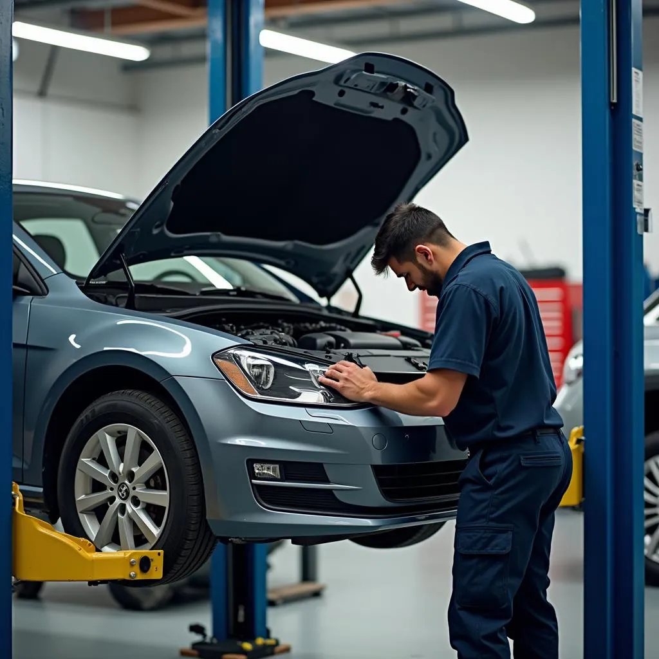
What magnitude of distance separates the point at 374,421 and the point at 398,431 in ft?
0.31

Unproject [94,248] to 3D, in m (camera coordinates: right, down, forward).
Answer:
(-0.97, -0.33, 4.54)

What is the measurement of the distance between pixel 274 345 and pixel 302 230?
1.16m

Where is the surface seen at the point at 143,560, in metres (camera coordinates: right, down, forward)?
(-0.55, 0.69, 3.30)

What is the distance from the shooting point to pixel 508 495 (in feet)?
10.5

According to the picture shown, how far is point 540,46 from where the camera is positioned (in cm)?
1344

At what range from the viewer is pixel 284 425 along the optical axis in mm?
3268

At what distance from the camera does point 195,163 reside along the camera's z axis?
141 inches

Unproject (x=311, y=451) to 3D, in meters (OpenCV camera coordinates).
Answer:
(-0.05, 0.36, 3.26)

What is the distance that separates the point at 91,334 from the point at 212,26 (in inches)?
76.7

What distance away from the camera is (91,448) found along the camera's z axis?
3.51m

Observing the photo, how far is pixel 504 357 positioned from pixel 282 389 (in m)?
0.68

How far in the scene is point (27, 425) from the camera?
3691 mm

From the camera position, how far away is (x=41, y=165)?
14.9 m

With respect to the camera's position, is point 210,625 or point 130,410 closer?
point 130,410

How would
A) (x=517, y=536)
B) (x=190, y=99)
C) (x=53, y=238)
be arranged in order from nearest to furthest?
(x=517, y=536)
(x=53, y=238)
(x=190, y=99)

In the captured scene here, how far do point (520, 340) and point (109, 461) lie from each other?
1327mm

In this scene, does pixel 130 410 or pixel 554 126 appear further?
pixel 554 126

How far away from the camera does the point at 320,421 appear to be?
10.8 ft

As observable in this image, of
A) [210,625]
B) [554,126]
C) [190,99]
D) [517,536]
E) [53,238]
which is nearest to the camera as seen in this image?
[517,536]

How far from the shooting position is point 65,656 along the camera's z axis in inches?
192

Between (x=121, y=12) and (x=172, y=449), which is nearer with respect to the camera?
(x=172, y=449)

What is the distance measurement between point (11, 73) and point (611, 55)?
1.95 metres
